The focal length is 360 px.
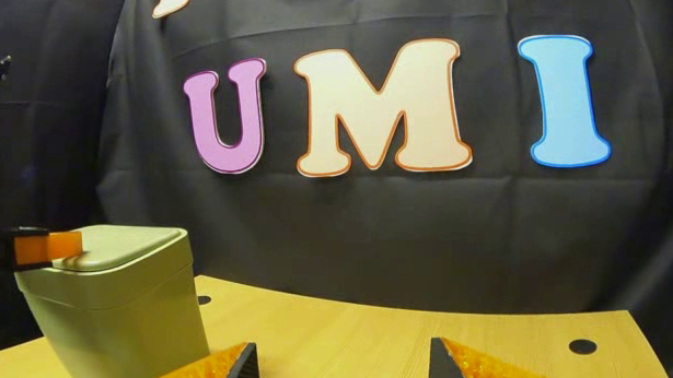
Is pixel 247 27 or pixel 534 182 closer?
pixel 534 182

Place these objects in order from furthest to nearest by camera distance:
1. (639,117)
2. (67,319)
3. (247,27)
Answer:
(247,27)
(639,117)
(67,319)

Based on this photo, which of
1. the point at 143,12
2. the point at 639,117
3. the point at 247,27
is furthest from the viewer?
the point at 143,12

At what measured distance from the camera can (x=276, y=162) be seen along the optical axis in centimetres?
80.0

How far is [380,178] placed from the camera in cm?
71.1

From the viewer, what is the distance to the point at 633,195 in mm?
509

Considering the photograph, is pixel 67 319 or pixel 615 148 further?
pixel 615 148

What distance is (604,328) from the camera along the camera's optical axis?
0.482m

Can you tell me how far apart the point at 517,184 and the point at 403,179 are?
22.8cm

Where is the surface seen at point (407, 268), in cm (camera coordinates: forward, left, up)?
(71.2, -15.0, -19.0)

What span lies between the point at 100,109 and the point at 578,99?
52.62 inches

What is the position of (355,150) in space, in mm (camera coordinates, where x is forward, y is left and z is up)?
(726, -39, 92)

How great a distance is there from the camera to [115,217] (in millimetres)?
1006

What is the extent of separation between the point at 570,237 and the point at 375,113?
1.612ft

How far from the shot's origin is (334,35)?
0.721 metres

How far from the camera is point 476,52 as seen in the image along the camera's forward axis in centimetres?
61.3

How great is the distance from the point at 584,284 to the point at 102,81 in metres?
1.507

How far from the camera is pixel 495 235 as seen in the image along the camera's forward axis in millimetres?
631

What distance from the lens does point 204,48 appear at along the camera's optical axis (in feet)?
2.782

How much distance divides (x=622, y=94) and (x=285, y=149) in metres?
0.753

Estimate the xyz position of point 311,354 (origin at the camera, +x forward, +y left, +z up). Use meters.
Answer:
(0.538, 0.045, -0.322)

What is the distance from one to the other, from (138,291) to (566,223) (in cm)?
70.9

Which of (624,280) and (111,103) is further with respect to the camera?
(111,103)
